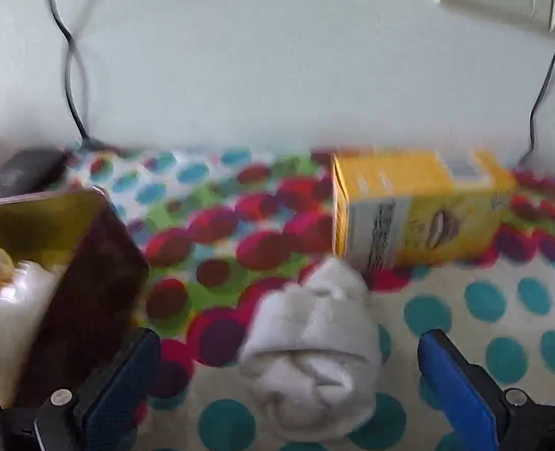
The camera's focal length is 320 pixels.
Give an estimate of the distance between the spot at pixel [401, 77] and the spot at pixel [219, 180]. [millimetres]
146 millimetres
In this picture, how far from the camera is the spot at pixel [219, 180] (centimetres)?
Approximately 21.9 centimetres.
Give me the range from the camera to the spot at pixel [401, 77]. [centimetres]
It's roughly 18.4 centimetres from the lens.
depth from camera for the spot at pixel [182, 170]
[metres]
0.235 metres.
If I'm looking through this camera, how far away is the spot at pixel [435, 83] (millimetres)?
I'd estimate 180 millimetres.
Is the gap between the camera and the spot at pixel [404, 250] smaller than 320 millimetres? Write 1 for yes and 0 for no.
1
